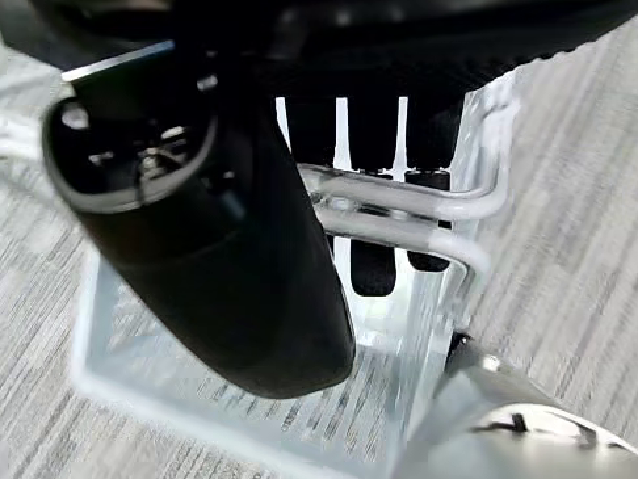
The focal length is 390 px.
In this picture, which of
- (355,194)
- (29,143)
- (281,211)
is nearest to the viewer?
(281,211)

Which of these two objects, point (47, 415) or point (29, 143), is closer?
point (29, 143)

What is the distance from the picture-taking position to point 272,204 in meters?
0.063

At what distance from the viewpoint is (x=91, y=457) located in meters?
0.663

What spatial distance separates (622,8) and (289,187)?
0.058 meters

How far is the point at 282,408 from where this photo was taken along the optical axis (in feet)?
1.014

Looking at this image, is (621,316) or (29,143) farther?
(621,316)

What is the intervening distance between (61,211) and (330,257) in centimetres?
80.9

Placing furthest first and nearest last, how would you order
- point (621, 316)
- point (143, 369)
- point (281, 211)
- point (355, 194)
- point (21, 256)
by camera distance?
point (21, 256) > point (621, 316) > point (143, 369) > point (355, 194) > point (281, 211)

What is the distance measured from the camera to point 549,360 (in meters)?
0.583

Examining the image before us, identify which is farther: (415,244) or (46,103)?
(46,103)

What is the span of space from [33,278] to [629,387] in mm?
978

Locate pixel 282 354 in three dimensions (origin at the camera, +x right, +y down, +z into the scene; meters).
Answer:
(-0.007, 0.023, 0.081)

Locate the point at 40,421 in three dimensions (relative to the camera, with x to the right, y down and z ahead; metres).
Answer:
(-0.450, 0.294, 0.685)

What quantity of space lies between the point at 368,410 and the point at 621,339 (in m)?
0.486

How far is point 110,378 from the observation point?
1.036 ft

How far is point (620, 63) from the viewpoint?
639 mm

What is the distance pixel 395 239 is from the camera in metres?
0.113

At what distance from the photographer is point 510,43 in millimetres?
58

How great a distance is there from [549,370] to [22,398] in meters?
0.840

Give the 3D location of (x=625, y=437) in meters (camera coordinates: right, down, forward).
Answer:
(0.440, 0.284, 0.553)

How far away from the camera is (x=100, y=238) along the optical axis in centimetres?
6.1

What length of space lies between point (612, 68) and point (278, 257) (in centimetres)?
82.2
